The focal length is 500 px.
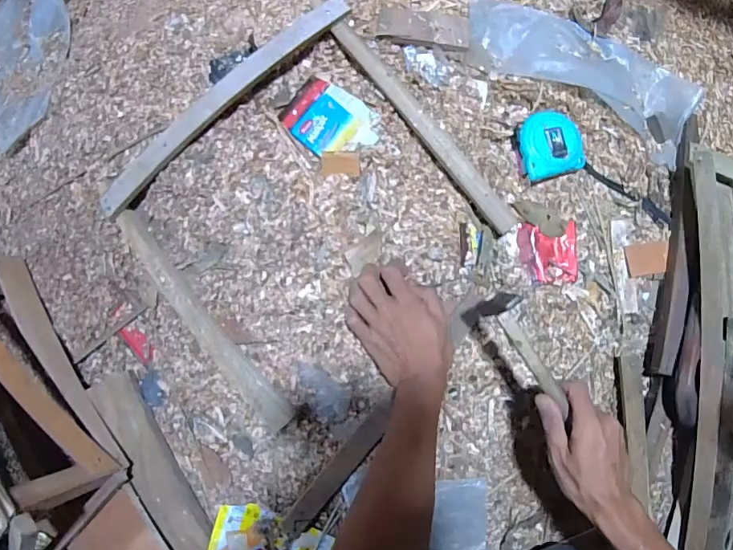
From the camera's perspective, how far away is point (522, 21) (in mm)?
536

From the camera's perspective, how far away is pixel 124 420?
508 mm

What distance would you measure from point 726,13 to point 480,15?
39.1cm

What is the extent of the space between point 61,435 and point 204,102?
1.244 ft

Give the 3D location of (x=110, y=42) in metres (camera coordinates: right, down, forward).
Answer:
(-0.346, -0.296, 0.530)

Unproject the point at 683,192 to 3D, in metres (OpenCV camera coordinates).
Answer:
(0.382, -0.107, 0.511)

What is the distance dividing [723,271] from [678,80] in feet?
0.89

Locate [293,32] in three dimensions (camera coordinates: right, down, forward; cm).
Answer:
(-8.8, -26.2, 49.1)

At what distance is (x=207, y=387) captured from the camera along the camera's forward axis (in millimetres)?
529

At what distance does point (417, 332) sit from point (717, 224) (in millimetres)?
365

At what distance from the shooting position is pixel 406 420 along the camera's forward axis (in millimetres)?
413

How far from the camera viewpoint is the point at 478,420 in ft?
1.73

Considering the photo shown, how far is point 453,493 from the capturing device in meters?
0.52

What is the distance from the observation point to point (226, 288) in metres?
0.54

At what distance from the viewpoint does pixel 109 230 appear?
1.693 ft

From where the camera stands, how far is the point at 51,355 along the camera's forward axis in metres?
0.48

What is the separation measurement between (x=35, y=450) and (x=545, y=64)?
0.72 meters
